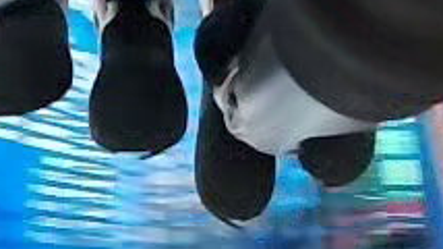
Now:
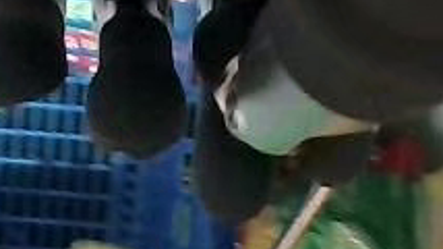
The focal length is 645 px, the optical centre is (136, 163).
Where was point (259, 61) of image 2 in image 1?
on the gripper
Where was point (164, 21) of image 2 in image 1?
on the gripper
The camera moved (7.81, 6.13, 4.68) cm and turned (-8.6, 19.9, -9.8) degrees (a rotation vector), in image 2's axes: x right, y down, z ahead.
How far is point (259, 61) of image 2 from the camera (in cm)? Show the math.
Match in image 1: it moves with the camera, so can't triangulate
Depth by eye: about 9.2 cm
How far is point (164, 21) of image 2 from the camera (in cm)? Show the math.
Match in image 1: it moves with the camera, so can't triangulate
Depth by eye: about 13.4 cm
